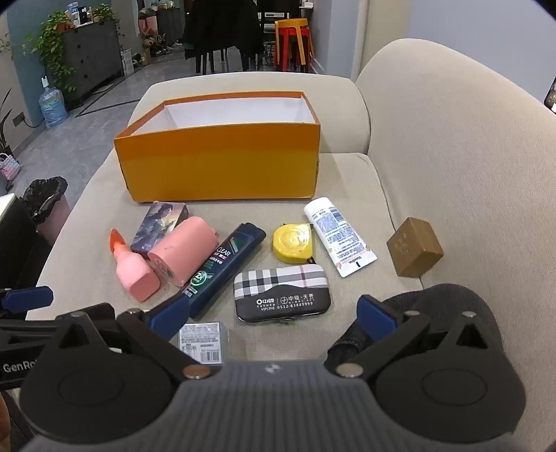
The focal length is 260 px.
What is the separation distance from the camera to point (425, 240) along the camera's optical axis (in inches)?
13.05

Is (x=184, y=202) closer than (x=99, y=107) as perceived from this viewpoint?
Yes

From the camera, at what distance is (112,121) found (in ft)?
5.133

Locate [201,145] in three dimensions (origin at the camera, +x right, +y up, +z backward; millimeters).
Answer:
(-111, 133, -355)

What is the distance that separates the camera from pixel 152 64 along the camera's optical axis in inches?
119.38

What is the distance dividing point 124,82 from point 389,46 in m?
3.228

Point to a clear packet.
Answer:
[202,342]

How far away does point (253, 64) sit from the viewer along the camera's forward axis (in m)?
2.200

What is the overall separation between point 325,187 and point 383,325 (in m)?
0.388

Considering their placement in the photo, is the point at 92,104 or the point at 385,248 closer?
the point at 385,248

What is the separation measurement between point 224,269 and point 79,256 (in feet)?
0.836

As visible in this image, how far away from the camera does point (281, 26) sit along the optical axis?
1752mm

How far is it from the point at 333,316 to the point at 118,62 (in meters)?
3.936

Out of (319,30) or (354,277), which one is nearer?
(354,277)

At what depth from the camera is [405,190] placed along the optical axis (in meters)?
0.422

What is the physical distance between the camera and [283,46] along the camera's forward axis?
1.901 m

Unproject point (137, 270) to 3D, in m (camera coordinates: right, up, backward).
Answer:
(-0.180, -0.043, -0.301)

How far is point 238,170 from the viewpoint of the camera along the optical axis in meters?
0.389
